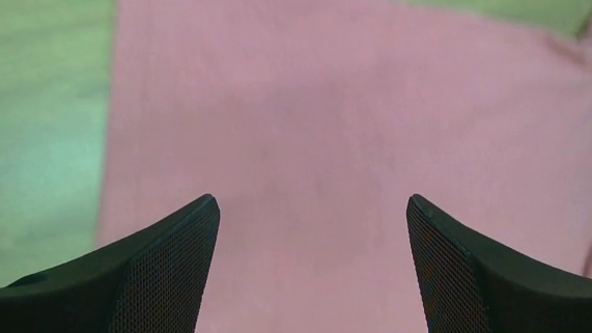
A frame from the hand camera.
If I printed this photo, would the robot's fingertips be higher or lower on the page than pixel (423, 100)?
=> lower
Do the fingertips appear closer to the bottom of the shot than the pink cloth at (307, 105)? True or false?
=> true
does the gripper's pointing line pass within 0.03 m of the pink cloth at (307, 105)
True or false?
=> false
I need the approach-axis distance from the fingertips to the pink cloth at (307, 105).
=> about 0.13 m
